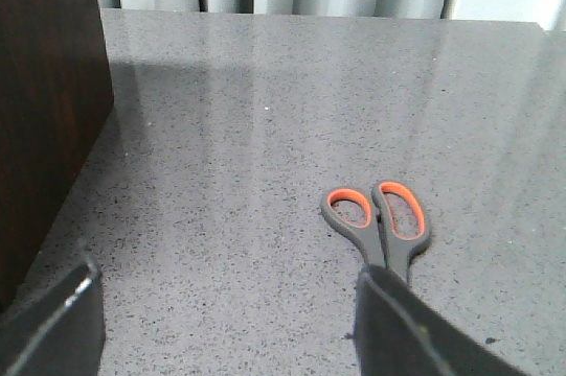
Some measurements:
<question>side-to-side offset of the scissors from fingertips
(in cm)</question>
<answer>10.8 right</answer>
<question>how far forward along the tool axis is the scissors relative to the finger tips
(in cm)</question>
<answer>22.0</answer>
